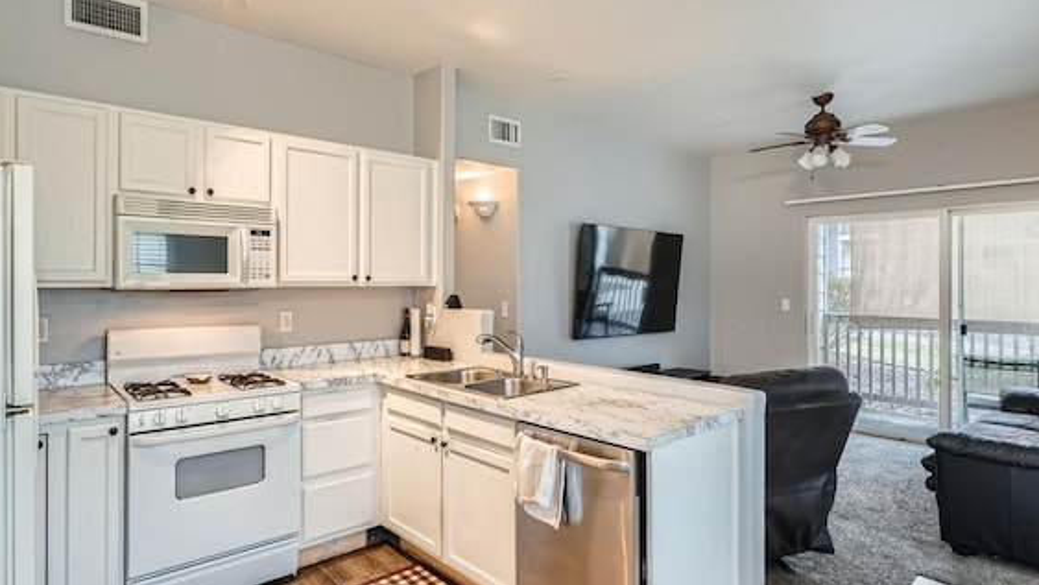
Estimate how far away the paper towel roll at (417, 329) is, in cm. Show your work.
Edges: (415, 307), (415, 356)
Real size ≈ 32.8 cm
Size in the image = 356 - 307 = 49 px
Focal length ≈ 600 px
Depth = focal length * real size / size in the image = 600 * 32.8 / 49 = 401.6 cm
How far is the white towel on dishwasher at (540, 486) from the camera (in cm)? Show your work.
Edges: (520, 432), (556, 529)
Real size ≈ 38.1 cm
Size in the image = sqrt((556 - 520)^2 + (529 - 432)^2) = 103 px
Depth = focal length * real size / size in the image = 600 * 38.1 / 103 = 221.9 cm
